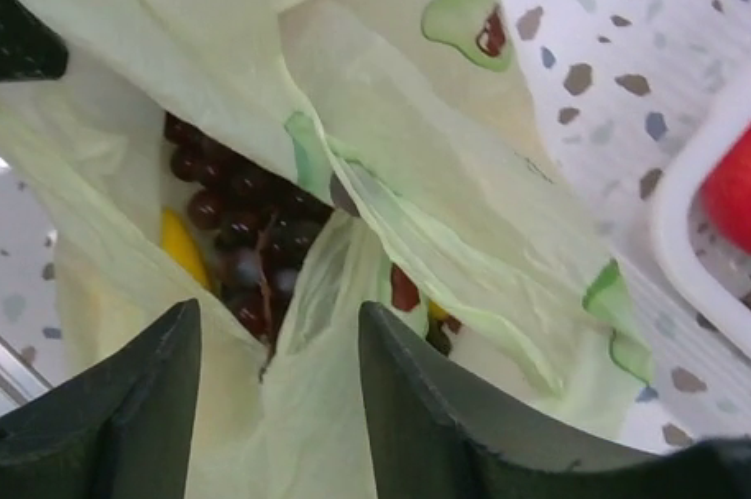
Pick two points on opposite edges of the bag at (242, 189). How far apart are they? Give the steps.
True size ≈ 23.4 cm
Endpoints: (57, 272), (518, 68)
Size in the image = √((518 − 57)² + (272 − 68)²) = 504 px
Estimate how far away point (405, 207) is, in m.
0.21
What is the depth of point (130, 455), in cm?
8.1
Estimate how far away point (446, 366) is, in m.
0.10
